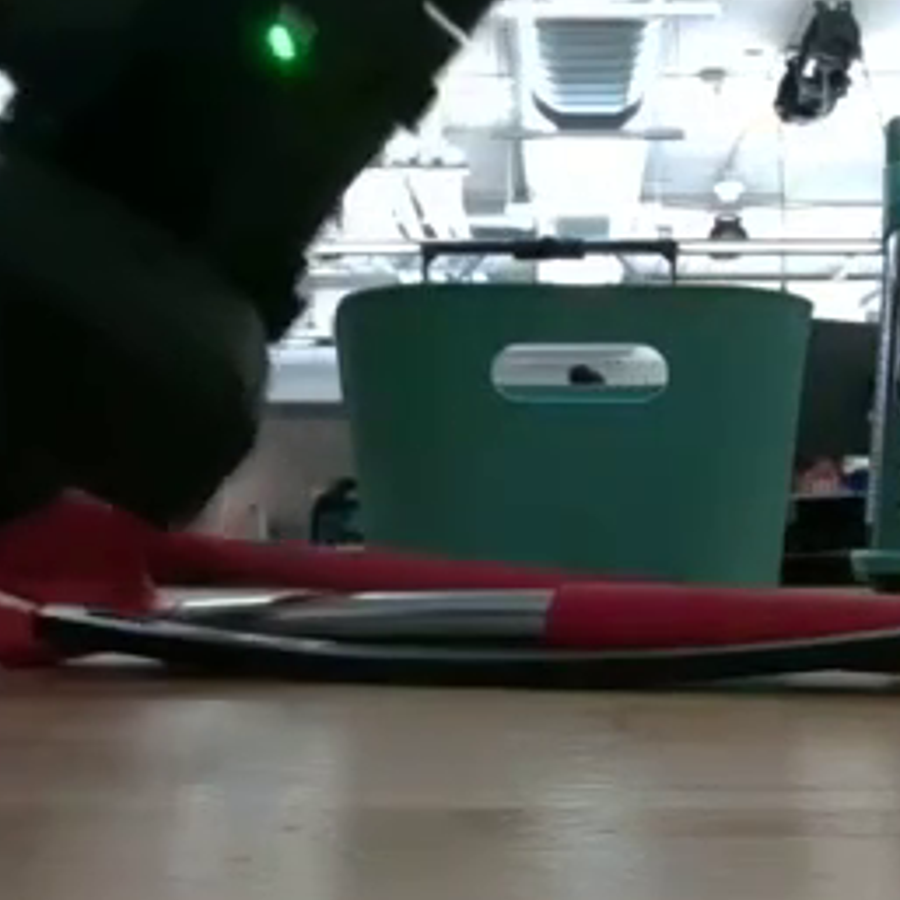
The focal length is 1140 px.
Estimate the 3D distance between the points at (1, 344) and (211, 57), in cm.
7.7
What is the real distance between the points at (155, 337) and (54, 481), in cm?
9.9
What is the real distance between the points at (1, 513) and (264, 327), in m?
0.096
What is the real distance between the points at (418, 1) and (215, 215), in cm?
5.4
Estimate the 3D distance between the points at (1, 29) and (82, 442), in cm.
8.9
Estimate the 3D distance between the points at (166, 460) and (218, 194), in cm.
7.1
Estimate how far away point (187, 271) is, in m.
0.170
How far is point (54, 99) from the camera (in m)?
0.199
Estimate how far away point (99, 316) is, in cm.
14.9
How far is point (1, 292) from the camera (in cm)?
14.6
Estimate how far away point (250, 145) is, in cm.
20.7
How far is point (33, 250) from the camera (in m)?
0.146
